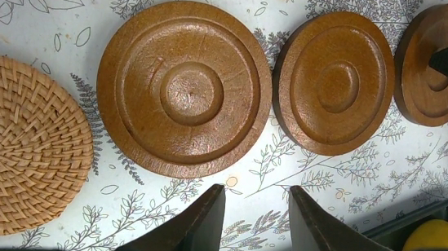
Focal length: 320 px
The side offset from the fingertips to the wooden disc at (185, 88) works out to 1.8 in left.
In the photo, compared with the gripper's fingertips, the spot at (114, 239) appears lower.
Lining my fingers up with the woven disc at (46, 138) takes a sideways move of 4.6 in left.
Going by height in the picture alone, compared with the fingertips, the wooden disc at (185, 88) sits higher.
